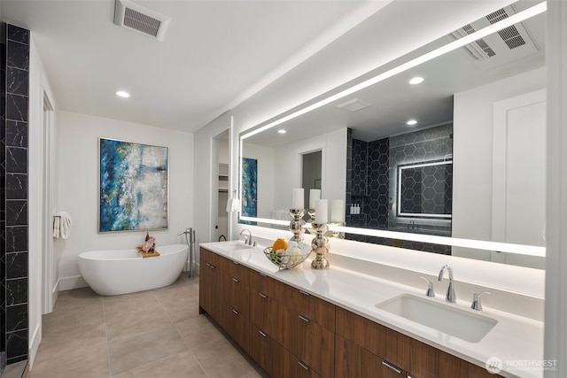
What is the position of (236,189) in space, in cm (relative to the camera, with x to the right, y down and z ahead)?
(-62, 0, 352)

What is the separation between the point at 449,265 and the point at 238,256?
168 cm

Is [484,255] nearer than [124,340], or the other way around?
[484,255]

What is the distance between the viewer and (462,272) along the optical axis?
4.75ft

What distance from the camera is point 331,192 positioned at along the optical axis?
223cm

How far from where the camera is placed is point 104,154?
416 centimetres

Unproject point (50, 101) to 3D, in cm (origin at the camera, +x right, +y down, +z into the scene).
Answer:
(-258, -97, 299)

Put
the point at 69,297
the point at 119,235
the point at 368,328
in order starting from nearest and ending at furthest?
the point at 368,328
the point at 69,297
the point at 119,235

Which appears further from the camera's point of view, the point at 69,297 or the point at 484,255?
the point at 69,297

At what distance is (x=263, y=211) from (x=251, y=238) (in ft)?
1.17

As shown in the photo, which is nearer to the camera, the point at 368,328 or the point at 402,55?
the point at 368,328

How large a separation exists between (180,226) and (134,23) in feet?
11.7

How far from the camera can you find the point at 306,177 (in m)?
2.50

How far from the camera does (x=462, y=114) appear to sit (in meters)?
1.50

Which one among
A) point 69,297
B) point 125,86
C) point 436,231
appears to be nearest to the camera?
point 436,231

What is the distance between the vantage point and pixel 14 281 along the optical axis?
79.4 inches

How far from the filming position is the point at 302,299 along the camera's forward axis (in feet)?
5.38

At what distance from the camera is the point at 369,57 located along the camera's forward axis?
190 centimetres

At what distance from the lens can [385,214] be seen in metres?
1.89

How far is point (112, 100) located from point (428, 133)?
11.9 feet

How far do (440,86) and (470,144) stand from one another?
390 mm

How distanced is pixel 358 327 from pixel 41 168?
2.80 m

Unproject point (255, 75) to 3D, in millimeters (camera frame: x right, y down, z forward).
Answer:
(-280, -1137, 2703)
